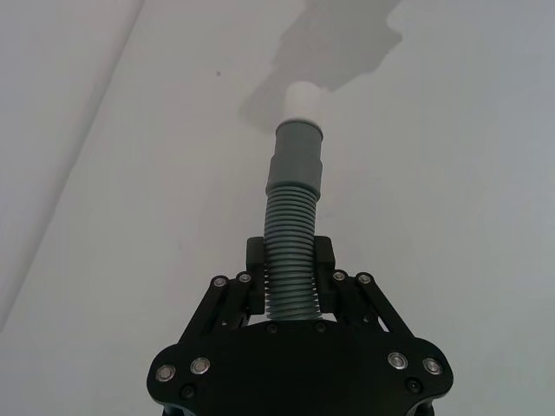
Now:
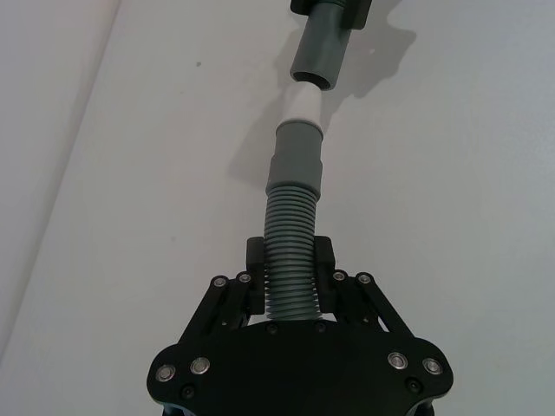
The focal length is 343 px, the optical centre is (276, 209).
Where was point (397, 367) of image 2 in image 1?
on the gripper
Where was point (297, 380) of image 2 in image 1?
on the gripper
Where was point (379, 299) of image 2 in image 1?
on the gripper
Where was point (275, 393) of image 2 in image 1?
on the gripper
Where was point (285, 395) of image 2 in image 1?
on the gripper
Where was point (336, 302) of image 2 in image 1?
on the gripper
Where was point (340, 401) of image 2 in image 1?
on the gripper
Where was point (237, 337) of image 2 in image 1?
on the gripper
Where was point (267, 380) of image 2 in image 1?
on the gripper
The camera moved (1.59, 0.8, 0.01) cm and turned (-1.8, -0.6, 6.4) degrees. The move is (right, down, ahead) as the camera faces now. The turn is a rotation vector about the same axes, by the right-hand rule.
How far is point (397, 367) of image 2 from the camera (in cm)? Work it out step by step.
Match in image 1: it moves with the camera, so can't triangulate
Depth by eye: about 9.9 cm
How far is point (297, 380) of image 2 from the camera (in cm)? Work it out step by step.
Match in image 1: it moves with the camera, so can't triangulate
Depth by eye: about 9.7 cm
